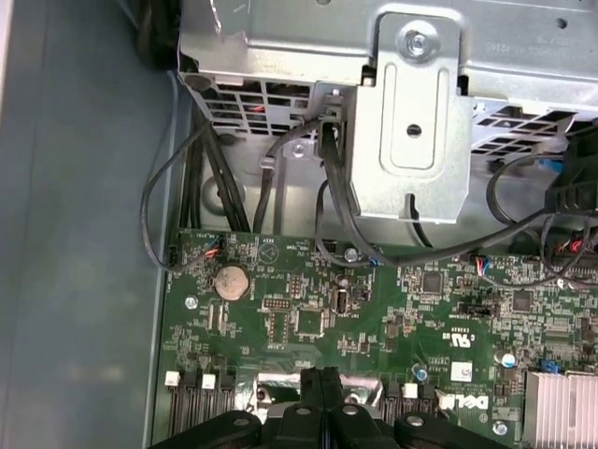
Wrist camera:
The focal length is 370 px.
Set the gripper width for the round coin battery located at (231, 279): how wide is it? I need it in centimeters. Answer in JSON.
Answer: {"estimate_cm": 2.0}
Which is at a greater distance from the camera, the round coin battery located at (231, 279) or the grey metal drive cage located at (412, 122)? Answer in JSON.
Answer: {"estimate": "round coin battery"}
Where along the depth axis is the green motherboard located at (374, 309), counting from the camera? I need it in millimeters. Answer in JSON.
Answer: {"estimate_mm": 227}
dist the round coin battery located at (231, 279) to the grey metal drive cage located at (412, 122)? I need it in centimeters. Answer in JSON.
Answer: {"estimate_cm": 13.2}
